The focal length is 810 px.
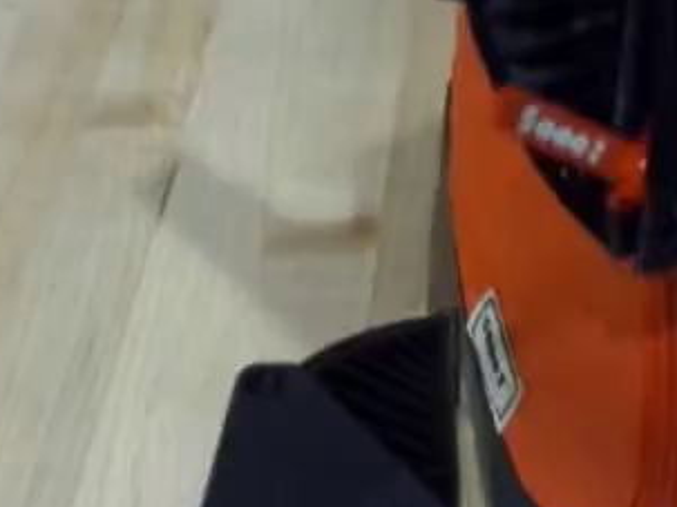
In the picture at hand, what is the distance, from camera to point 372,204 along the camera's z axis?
1.069ft

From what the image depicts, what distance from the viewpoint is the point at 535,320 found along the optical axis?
216mm

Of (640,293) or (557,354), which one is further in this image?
(557,354)

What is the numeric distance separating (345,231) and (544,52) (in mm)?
174

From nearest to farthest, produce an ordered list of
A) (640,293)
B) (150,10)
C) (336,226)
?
(640,293), (336,226), (150,10)

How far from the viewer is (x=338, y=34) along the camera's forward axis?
37.3 cm

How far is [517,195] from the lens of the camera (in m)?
0.219

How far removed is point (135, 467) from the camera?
288mm

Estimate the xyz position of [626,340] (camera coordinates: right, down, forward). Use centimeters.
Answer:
(6.8, 2.1, 18.5)

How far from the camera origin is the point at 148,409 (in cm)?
29.8

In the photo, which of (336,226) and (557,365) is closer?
(557,365)

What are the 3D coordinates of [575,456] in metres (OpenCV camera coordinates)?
(0.064, 0.055, 0.213)

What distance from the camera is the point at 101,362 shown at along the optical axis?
0.311 metres

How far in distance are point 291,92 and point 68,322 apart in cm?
13.1

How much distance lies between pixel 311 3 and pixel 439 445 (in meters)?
0.282

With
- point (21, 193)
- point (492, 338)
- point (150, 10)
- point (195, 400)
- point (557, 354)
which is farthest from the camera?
point (150, 10)

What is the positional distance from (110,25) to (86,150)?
0.233 ft

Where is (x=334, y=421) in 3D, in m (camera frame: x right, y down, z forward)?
(0.000, 0.030, 0.149)

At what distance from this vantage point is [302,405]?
0.154 meters

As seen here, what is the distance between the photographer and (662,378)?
0.180 metres

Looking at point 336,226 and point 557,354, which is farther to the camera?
point 336,226

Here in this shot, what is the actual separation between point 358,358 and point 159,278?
6.73 inches

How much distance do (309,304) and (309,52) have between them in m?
0.125
